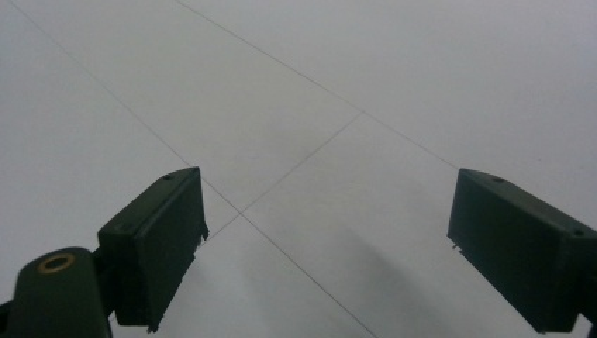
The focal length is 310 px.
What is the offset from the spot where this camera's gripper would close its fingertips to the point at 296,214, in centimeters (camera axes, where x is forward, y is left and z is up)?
(2.3, 1.0, -1.4)

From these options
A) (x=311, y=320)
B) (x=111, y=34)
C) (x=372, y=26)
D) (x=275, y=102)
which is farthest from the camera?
(x=372, y=26)

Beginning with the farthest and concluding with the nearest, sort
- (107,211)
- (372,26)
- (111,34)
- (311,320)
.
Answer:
(372,26)
(111,34)
(107,211)
(311,320)

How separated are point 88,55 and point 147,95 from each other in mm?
58

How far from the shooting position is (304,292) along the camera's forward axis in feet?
0.378

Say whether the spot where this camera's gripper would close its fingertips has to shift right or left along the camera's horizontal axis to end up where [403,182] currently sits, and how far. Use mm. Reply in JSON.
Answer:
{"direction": "right", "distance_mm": 43}

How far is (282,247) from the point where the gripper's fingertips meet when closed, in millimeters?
33

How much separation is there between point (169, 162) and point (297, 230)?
71mm

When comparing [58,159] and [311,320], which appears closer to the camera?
[311,320]

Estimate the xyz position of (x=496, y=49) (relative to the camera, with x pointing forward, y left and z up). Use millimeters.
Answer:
(231, -151, 90)

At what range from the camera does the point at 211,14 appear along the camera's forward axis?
234mm

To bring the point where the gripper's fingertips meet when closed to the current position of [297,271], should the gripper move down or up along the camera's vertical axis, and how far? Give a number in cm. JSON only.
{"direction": "down", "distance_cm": 3.4}

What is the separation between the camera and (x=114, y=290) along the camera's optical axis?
65mm

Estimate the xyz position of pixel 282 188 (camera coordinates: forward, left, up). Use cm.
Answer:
(14.3, 0.7, -0.9)

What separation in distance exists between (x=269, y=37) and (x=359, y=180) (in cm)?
13.3

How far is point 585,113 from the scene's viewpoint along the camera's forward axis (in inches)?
7.51

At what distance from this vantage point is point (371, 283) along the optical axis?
118mm

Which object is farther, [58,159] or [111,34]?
[111,34]

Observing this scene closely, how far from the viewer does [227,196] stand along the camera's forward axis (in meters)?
0.139

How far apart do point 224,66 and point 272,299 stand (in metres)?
0.146

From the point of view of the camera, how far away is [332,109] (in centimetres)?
17.8

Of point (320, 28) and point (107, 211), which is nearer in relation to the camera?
point (107, 211)

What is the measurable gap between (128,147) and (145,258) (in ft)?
0.349

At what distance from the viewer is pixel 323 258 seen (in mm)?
124

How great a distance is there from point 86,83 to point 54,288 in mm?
164

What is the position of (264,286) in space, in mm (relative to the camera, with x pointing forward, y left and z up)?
(116, 13, -45)

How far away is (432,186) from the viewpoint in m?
0.149
